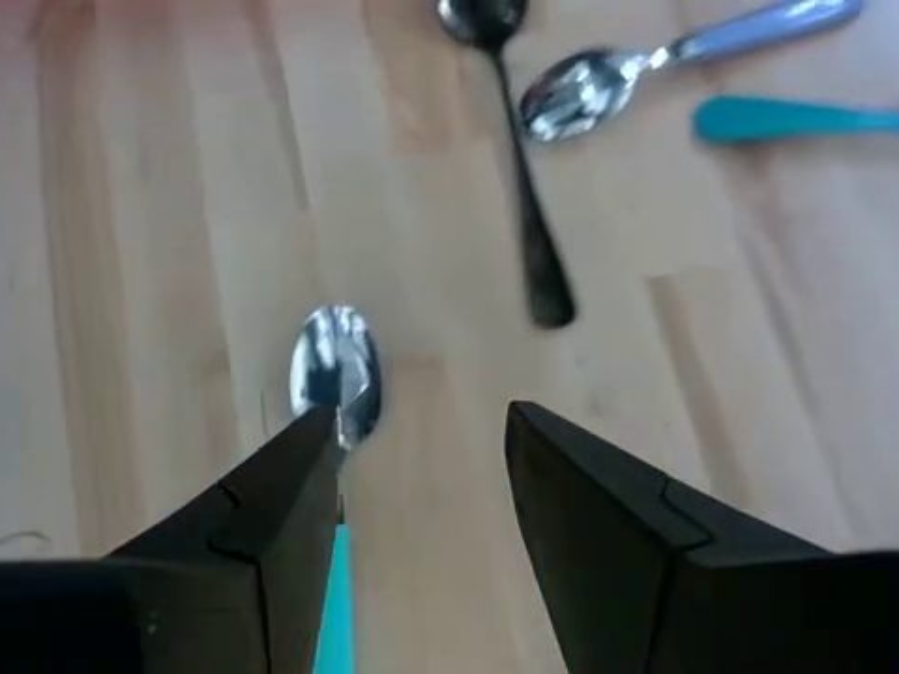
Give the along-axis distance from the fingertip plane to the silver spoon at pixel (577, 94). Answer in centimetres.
18.7 centimetres
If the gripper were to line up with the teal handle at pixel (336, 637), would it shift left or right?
Left
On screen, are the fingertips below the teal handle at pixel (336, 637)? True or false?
False
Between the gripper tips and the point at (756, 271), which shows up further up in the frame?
The point at (756, 271)
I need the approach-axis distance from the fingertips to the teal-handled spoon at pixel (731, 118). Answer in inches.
7.1 inches
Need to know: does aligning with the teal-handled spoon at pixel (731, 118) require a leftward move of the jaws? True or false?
False
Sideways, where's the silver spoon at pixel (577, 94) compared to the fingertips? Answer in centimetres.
7.6 centimetres right
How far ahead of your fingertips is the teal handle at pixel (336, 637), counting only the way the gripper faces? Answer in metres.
0.071 metres
